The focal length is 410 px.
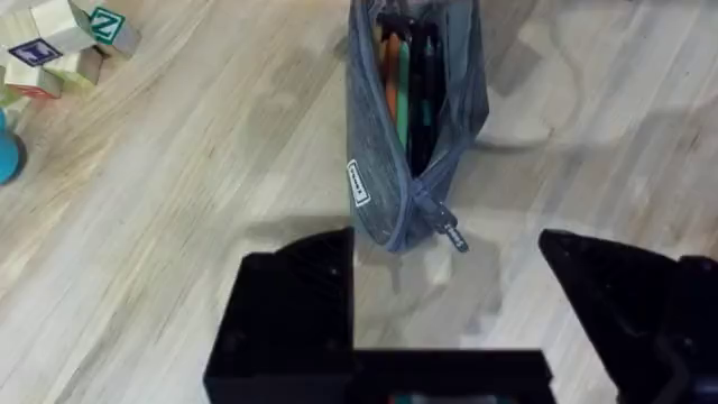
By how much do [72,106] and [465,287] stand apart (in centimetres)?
40.4

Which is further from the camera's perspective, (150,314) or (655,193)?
(655,193)

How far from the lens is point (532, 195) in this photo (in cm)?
38.7

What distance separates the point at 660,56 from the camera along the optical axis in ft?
1.34

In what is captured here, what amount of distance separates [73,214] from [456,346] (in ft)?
1.20

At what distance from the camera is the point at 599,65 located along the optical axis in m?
0.41

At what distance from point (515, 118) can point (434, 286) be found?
180 mm

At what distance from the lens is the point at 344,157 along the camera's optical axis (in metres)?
0.39

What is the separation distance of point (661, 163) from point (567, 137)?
95 millimetres

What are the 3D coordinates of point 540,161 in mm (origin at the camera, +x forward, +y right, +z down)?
(392, 177, -43)

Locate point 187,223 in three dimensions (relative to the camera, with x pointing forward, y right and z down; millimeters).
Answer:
(373, -153, 16)

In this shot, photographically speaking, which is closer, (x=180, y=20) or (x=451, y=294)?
(x=451, y=294)

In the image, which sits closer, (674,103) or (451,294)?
(451,294)

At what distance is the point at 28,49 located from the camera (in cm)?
33.8

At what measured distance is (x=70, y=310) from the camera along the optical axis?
36.0 centimetres

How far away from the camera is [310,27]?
402 millimetres

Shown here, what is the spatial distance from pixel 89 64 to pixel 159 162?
0.355 ft

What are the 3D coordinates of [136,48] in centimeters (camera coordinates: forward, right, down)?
(39.3, -21.1, -15.2)

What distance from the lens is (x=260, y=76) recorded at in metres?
0.39

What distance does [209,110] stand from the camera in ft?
1.27

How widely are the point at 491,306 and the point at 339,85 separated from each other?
252 millimetres
